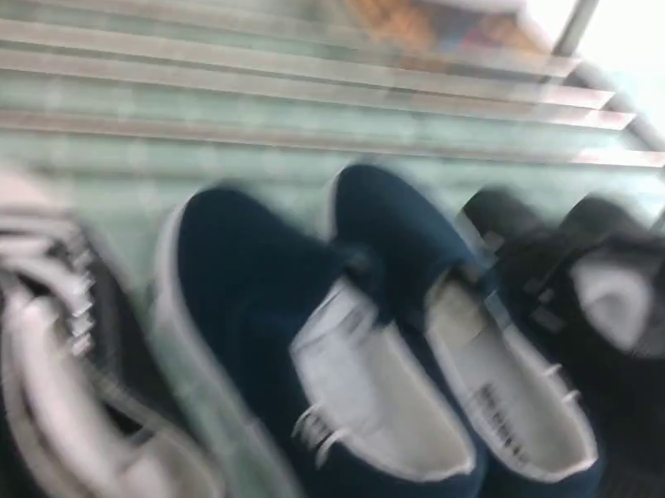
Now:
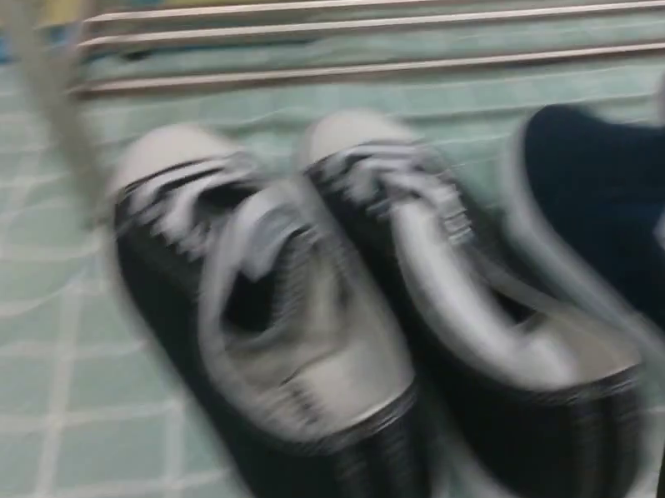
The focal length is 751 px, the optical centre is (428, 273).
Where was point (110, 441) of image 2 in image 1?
out of view
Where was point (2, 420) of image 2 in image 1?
out of view
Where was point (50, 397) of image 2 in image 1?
out of view
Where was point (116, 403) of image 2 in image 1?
out of view
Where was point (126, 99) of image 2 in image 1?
out of view
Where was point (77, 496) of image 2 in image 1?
out of view
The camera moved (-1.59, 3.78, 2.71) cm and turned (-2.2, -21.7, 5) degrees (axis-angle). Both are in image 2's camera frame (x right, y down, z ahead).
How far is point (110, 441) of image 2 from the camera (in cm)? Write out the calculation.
Same point in image 1: out of view, so can't triangulate
Estimated depth ≈ 31.0 cm
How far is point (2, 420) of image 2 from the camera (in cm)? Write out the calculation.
Same point in image 1: out of view, so can't triangulate
Estimated depth ≈ 31.7 cm
